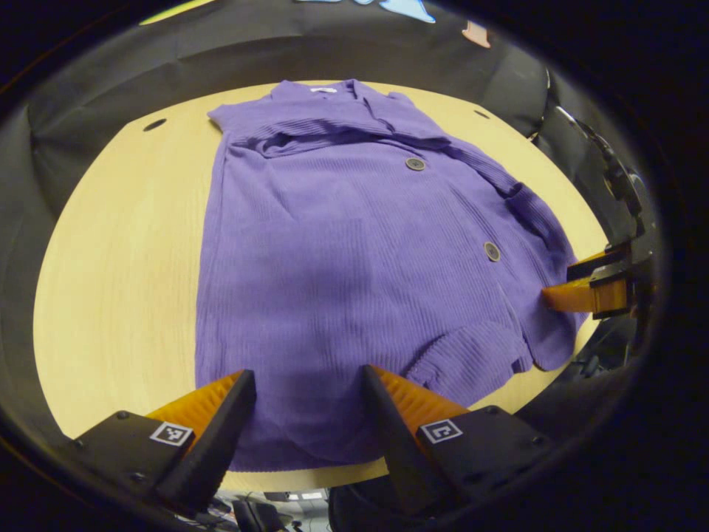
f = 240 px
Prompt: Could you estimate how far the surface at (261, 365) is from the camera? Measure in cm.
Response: 12.7 centimeters

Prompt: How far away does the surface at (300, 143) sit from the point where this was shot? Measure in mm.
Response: 229 millimeters

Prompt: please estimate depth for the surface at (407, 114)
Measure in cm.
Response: 27.8 centimeters

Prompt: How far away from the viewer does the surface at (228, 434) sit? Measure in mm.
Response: 68 millimeters

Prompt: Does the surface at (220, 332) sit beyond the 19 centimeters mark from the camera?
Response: No

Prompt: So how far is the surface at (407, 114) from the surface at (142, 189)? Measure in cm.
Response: 38.3 centimeters

